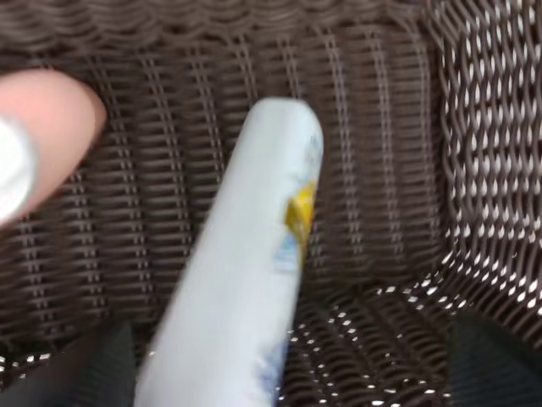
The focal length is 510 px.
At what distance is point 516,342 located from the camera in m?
0.10

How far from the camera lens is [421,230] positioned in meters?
0.25

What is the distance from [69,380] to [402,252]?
0.19m

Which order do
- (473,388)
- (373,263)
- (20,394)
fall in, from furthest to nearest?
(373,263) → (473,388) → (20,394)

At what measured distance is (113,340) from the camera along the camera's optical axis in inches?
4.40

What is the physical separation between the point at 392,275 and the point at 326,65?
10.4 centimetres

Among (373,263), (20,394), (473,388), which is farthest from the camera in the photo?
(373,263)

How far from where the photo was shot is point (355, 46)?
0.23 m

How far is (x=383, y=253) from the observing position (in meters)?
0.25

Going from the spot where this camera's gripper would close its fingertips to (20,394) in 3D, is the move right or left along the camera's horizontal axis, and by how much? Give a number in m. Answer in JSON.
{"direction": "left", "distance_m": 0.046}

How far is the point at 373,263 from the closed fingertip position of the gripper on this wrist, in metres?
0.13

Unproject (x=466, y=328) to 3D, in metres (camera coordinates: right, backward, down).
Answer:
(0.042, -0.112, 0.027)

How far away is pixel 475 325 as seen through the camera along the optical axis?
10.9cm

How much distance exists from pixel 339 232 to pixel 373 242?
0.02 meters

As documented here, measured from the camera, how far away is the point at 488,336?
10.4 cm

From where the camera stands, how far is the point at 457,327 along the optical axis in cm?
11.8

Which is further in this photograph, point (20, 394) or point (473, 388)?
point (473, 388)

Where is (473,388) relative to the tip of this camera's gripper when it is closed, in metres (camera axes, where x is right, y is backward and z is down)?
(0.039, 0.014, 0.009)

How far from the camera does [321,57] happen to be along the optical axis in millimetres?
226

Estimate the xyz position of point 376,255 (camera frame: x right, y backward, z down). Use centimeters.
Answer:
(4.9, -24.9, 2.4)

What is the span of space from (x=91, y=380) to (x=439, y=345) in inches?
5.74

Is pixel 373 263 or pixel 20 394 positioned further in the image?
pixel 373 263

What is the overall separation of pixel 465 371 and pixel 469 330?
11 millimetres

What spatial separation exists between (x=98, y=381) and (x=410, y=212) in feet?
0.59

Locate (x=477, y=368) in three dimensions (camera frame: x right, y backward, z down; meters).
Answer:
(0.042, -0.108, 0.034)
